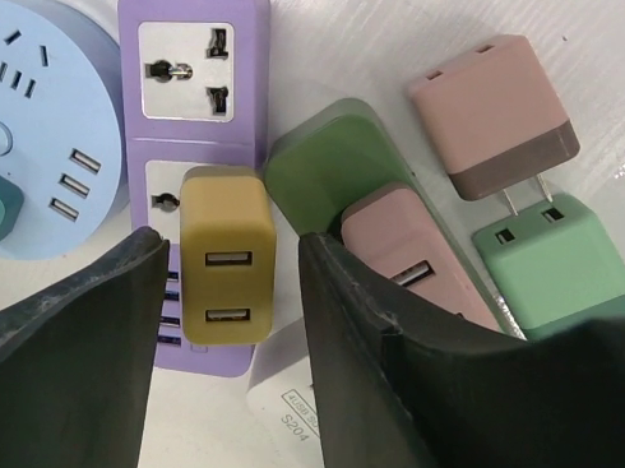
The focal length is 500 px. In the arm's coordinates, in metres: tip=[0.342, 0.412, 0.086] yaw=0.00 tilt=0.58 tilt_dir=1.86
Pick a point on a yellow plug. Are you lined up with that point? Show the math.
Yellow plug: at (227, 226)
Spot straight below the gripper: (231, 237)
Gap right in the picture ≈ 0.001 m
Gap up in the picture ≈ 0.007 m
Picture right, in the arm's axes = (cos(yaw), sin(yaw)) = (cos(0.00), sin(0.00)) = (1.000, 0.000)
Picture up, in the arm's axes = (-sin(yaw), cos(yaw)) = (0.000, 1.000)
Move = gap right × picture right + gap up × picture up = 0.001 × (1.000, 0.000) + 0.007 × (0.000, 1.000) = (0.001, 0.007) m
Goal = tip + move = (0.342, 0.412) + (0.001, 0.007) = (0.343, 0.419) m
Distance to move = √(0.001² + 0.007²) = 0.007 m
Lined up (within 0.02 m)? 0.007 < 0.02, so yes
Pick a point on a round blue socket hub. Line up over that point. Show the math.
Round blue socket hub: at (9, 82)
Spot straight below the gripper: (231, 237)
Gap right in the picture ≈ -0.095 m
Gap up in the picture ≈ 0.038 m
Picture right, in the arm's axes = (cos(yaw), sin(yaw)) = (cos(0.00), sin(0.00)) = (1.000, 0.000)
Picture up, in the arm's axes = (-sin(yaw), cos(yaw)) = (0.000, 1.000)
Move = gap right × picture right + gap up × picture up = -0.095 × (1.000, 0.000) + 0.038 × (0.000, 1.000) = (-0.095, 0.038) m
Goal = tip + move = (0.342, 0.412) + (-0.095, 0.038) = (0.247, 0.450) m
Distance to move = √((-0.095)² + 0.038²) = 0.102 m
Already lined up (within 0.02 m)? 0.102 ≥ 0.02, so no
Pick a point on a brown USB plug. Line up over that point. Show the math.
Brown USB plug: at (494, 117)
Spot straight below the gripper: (231, 237)
Gap right in the picture ≈ 0.080 m
Gap up in the picture ≈ 0.031 m
Picture right, in the arm's axes = (cos(yaw), sin(yaw)) = (cos(0.00), sin(0.00)) = (1.000, 0.000)
Picture up, in the arm's axes = (-sin(yaw), cos(yaw)) = (0.000, 1.000)
Move = gap right × picture right + gap up × picture up = 0.080 × (1.000, 0.000) + 0.031 × (0.000, 1.000) = (0.080, 0.031) m
Goal = tip + move = (0.342, 0.412) + (0.080, 0.031) = (0.422, 0.443) m
Distance to move = √(0.080² + 0.031²) = 0.086 m
Already lined up (within 0.02 m)? 0.086 ≥ 0.02, so no
